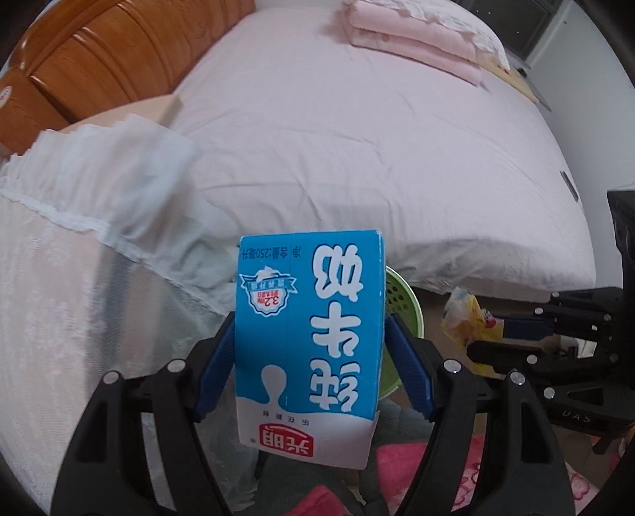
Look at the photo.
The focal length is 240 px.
i need the depth for the bin near (401, 298)
Give it in inches. 16.9 inches
Which one is more in the foreground, the white plastic bag near (118, 167) or pixel (441, 185)? the white plastic bag near (118, 167)
i need the depth for pixel (459, 189)
Give it in inches. 20.1 inches
What is the distance between the camera and the pink sheet near (357, 139)? Give it in inches. 20.9 inches
How far away from the viewer does pixel (386, 390) sit? Give it in inches. 14.1 inches
